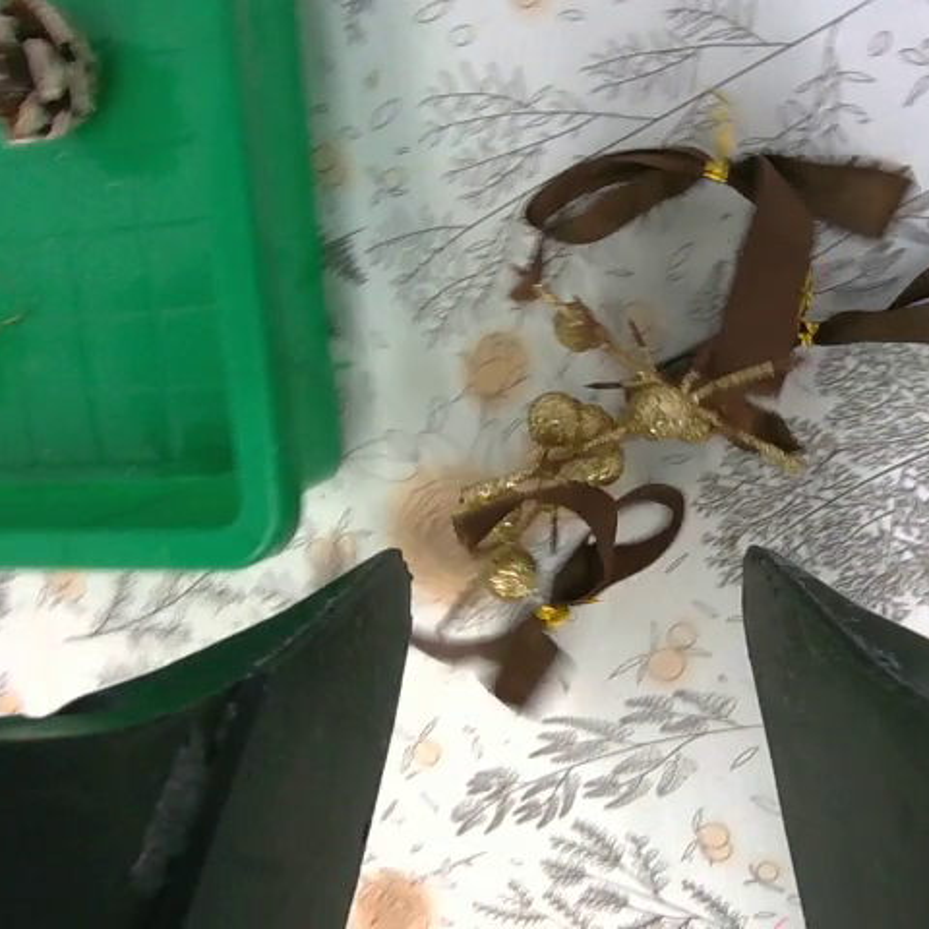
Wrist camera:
For the pine cone to be kept by the crop, which half of the frame should be trimmed off, left or right?
right
Suppose the image were accidentally flipped left-to-right. On which side of centre would the green tray at (x=149, y=424) then be, left or right?
right
Measuring sideways from the pine cone, which edge of the frame, left or right, could a ruler reach only in the longest distance?
right
To bring the green tray at (x=149, y=424) to the middle of the view, should the image content be dragged left or right?
right
